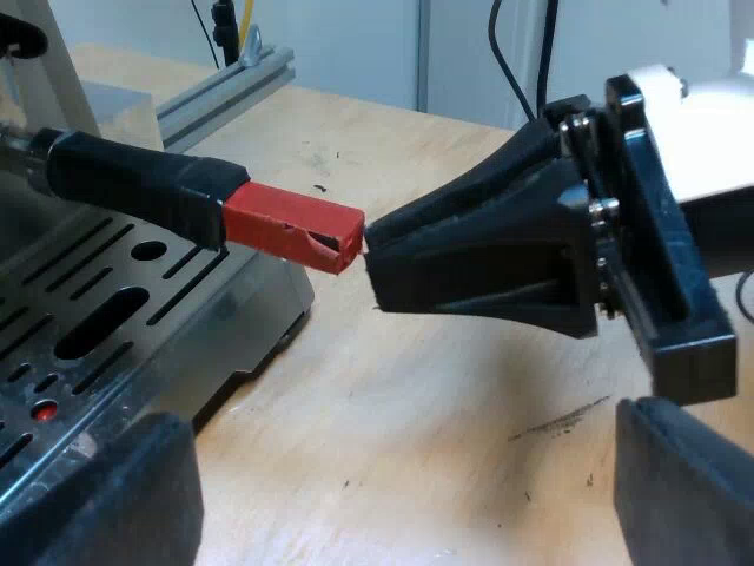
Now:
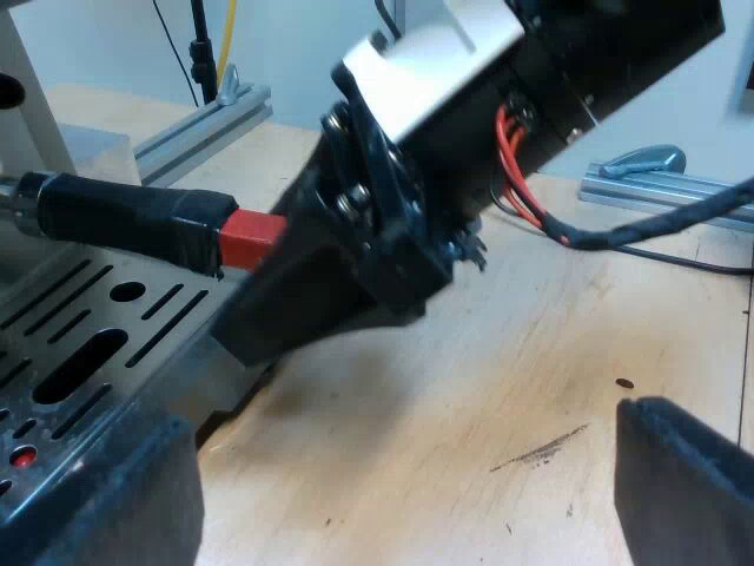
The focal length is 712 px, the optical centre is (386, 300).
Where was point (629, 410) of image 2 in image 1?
on the gripper
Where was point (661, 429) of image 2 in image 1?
on the gripper
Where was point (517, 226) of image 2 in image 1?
hidden
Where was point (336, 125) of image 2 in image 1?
moved
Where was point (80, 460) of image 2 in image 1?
[101, 415]
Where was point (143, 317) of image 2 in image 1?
[164, 277]
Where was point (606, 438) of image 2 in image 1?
hidden
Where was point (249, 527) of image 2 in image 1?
[267, 487]
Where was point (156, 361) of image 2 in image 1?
[176, 320]
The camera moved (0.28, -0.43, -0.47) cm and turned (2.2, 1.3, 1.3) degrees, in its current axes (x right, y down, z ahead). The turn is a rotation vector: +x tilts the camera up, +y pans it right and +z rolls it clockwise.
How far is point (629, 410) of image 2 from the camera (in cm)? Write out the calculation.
In image 1: it moves with the camera, so can't triangulate
Depth ≈ 11.3 cm
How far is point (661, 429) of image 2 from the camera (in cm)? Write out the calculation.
In image 1: it moves with the camera, so can't triangulate
Depth ≈ 10.2 cm
